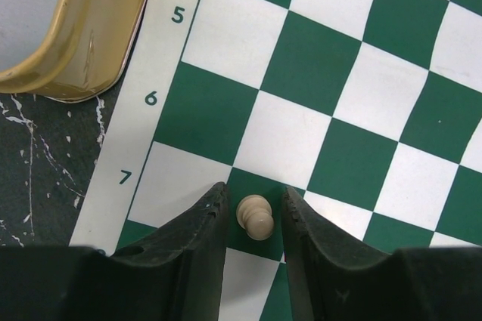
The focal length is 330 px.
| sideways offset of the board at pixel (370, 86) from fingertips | Right 0.06 metres. |
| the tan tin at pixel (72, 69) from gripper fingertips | 0.09 metres. |
